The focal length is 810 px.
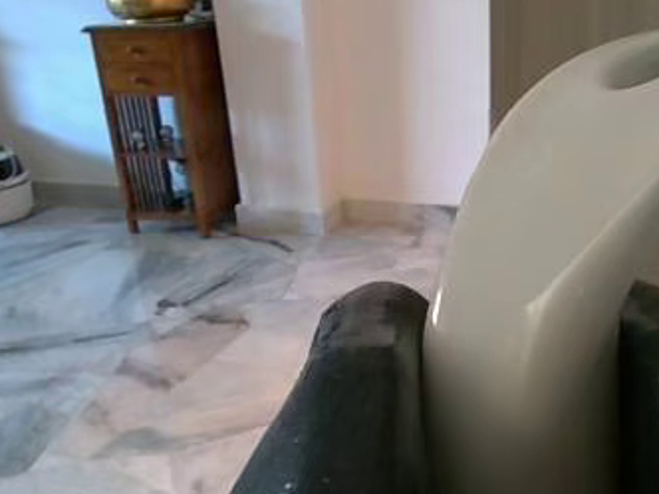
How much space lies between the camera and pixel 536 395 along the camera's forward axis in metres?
0.069

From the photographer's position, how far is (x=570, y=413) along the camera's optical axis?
0.069 meters

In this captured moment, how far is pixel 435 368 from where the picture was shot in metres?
0.073

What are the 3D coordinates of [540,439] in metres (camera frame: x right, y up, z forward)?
(0.019, -0.017, 0.069)

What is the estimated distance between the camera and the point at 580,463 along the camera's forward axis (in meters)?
0.070

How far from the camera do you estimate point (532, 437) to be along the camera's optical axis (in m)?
0.070

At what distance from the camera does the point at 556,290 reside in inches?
2.70

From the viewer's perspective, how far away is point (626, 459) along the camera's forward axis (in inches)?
2.75

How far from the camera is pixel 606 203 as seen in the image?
7.1cm

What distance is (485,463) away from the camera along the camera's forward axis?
0.071 metres
